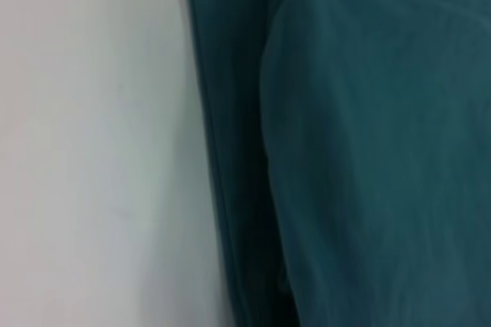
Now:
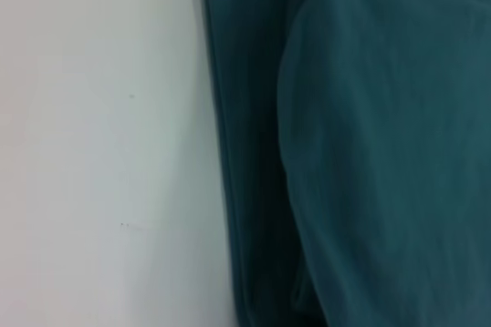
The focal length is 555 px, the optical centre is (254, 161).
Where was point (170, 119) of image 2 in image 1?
[158, 110]
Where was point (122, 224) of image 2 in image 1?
[114, 210]
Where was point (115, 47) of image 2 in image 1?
[103, 40]
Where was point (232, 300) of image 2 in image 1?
[222, 284]
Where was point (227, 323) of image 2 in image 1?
[218, 307]
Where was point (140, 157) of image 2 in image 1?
[129, 145]
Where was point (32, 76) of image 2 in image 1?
[22, 66]
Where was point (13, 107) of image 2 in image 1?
[4, 95]
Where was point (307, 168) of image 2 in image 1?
[292, 153]
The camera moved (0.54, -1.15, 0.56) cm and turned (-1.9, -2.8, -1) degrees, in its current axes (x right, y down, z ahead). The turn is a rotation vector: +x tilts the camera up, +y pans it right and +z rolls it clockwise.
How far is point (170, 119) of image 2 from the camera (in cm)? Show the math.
Match in image 1: (158, 110)
Lens distortion: small
Without the rotation = (158, 110) rotated by (1.9, 2.8, 1) degrees = (186, 90)
Shift in y = 90 - 119 = -29 px
Pixels from centre = 90 - 161 = -71 px
Depth = (focal length · move down - pixels from centre · move ahead) / shift = (555 · (-1.15) - (-71) · 0.56) / (-29) = (-638.25 - (-39.76)) / (-29) = -598.49 / (-29) = 20.6 cm
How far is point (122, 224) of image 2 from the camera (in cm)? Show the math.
Match in image 1: (114, 210)
Lens distortion: small
Without the rotation = (114, 210) rotated by (1.9, 2.8, 1) degrees = (142, 189)
Shift in y = 189 - 224 = -35 px
Pixels from centre = 189 - 161 = 28 px
Depth = (focal length · move down - pixels from centre · move ahead) / shift = (555 · (-1.15) - 28 · 0.56) / (-35) = (-638.25 - 15.68) / (-35) = -653.93 / (-35) = 18.7 cm
